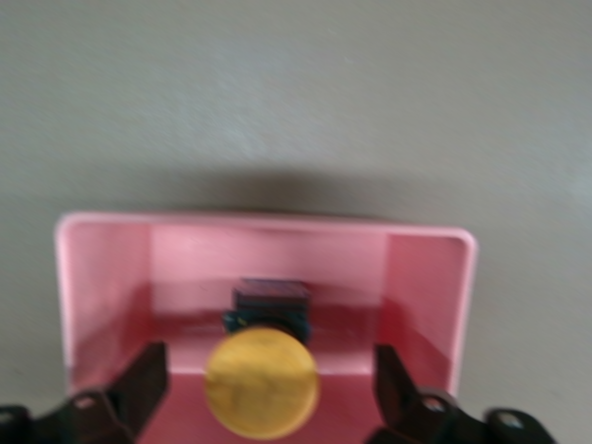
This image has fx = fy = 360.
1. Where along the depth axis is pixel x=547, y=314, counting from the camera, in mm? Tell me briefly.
Somewhere near 214mm.
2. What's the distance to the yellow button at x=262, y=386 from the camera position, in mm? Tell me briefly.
Close to 116mm.
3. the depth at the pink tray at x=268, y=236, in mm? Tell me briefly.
Approximately 189mm.
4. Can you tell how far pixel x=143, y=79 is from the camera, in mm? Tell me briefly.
It's 174mm away.
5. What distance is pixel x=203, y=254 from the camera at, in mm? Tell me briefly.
Close to 187mm.
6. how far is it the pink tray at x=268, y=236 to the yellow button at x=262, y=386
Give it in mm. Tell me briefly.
Straight line: 87mm.
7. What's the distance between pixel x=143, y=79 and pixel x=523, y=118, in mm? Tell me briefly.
I'd say 201mm.
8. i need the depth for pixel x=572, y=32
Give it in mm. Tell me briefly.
I'd estimate 191mm.
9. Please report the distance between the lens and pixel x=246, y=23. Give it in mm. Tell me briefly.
I'd say 175mm.
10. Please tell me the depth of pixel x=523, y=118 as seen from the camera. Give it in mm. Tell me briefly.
It's roughly 195mm from the lens.
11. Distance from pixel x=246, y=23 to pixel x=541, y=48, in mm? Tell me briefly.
That's roughly 157mm.
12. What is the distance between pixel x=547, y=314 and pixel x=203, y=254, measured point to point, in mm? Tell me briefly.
About 206mm.
